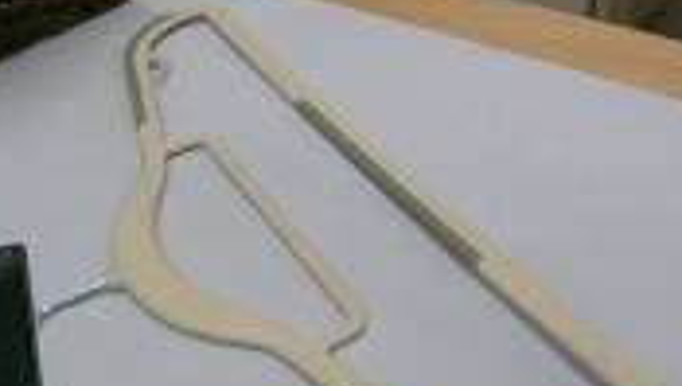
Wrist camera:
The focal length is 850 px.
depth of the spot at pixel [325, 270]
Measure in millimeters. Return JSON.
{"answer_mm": 329}

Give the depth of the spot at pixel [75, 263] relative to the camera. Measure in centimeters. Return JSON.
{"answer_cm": 34.7}

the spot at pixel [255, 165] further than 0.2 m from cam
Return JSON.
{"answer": true}

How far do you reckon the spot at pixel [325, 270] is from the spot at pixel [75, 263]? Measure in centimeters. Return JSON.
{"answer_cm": 10.4}

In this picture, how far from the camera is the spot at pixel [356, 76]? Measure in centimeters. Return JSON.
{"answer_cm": 45.1}

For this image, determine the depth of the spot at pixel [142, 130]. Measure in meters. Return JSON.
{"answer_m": 0.416}

